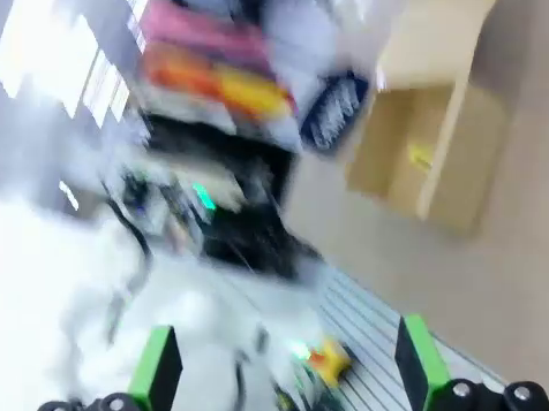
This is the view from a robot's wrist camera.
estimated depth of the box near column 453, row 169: 47.6 centimetres
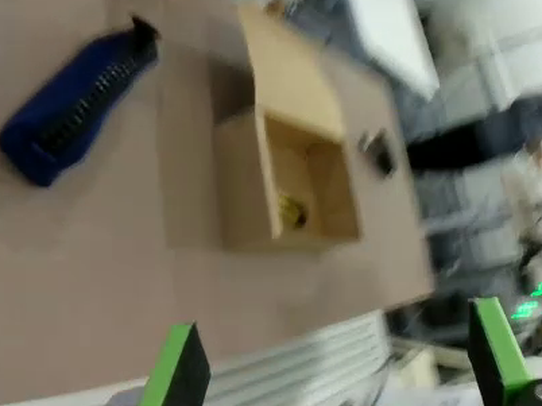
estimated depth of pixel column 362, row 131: 109.7 centimetres
